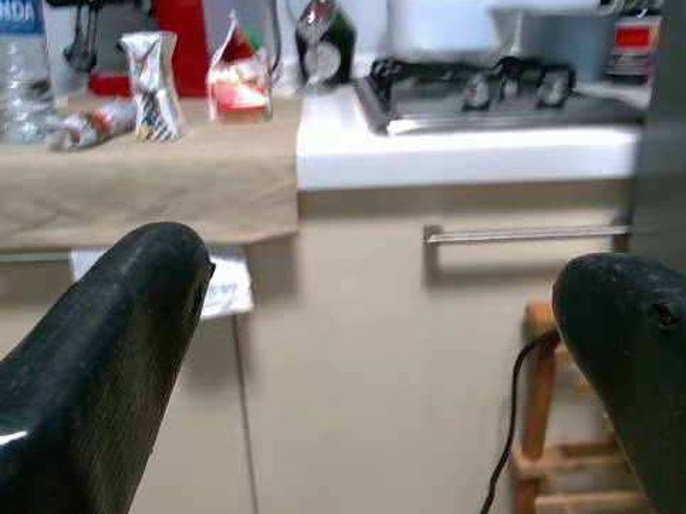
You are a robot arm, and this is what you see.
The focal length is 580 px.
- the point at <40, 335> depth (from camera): 66mm.
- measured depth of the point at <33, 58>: 528mm.
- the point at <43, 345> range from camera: 64mm.
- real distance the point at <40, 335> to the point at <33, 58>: 565mm.
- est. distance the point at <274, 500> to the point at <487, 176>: 433mm.
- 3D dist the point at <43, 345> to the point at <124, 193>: 451mm.
